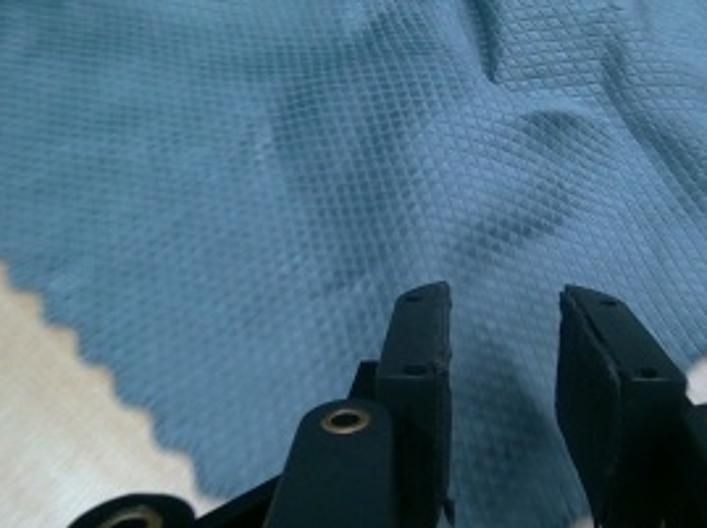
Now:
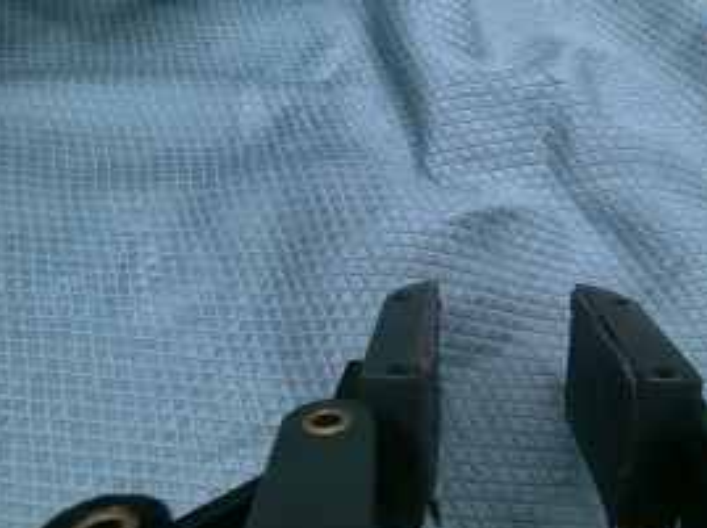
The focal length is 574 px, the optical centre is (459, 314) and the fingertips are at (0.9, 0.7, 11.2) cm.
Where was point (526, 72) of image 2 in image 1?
[590, 0]
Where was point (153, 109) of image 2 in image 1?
[268, 11]
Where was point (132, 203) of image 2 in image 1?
[250, 92]
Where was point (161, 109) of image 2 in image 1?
[275, 11]
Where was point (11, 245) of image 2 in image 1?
[151, 118]
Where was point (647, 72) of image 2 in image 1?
[695, 12]
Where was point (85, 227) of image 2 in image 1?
[211, 109]
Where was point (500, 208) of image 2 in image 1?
[564, 113]
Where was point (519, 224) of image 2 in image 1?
[576, 131]
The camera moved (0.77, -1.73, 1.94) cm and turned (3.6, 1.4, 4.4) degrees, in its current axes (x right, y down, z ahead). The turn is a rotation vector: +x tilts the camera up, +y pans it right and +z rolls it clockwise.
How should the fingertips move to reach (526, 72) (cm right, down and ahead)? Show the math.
Match in image 1: (590, 0)
Lens distortion: small
With the camera's turn undone = (590, 0) rotated by (-3.6, -1.4, -4.4) degrees = (549, 39)
Parallax in y = 39 - 72 = -33 px
Pixels from centre = 39 - 314 = -275 px
Depth = (focal length × move down - pixels from centre × move ahead) / parallax = (574 × (-1.73) - (-275) × 1.94) / (-33) = (-993.02 - (-533.5)) / (-33) = -459.52 / (-33) = 13.9 cm
Right of the camera = (x - centre x) × depth / focal length = (526 - 459) × 13.9 / 574 = 1.6 cm
Down from the camera = (y - centre y) × depth / focal length = (72 - 314) × 13.9 / 574 = -5.9 cm
From the fingertips = (right, down, depth) - fingertips = (1.6, -5.9, 13.9) - (0.9, 0.7, 11.2) = (0.7, -6.6, 2.7) cm
Is that point where the fingertips would close? no
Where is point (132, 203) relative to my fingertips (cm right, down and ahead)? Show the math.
Match in image 1: (250, 92)
Lens distortion: small
With the camera's turn undone = (250, 92) rotated by (-3.6, -1.4, -4.4) degrees = (224, 147)
Parallax in x = 224 - 132 = 92 px
Pixels from centre = 224 - 459 = -235 px
Depth = (focal length × move right - pixels from centre × move ahead) / parallax = (574 × 0.77 - (-235) × 1.94) / 92 = (441.98 - (-455.9)) / 92 = 897.88 / 92 = 9.8 cm
Right of the camera = (x - centre x) × depth / focal length = (132 - 459) × 9.8 / 574 = -5.6 cm
Down from the camera = (y - centre y) × depth / focal length = (203 - 314) × 9.8 / 574 = -1.9 cm
From the fingertips = (right, down, depth) - fingertips = (-5.6, -1.9, 9.8) - (0.9, 0.7, 11.2) = (-6.5, -2.6, -1.4) cm
Is that point where the fingertips would close? no
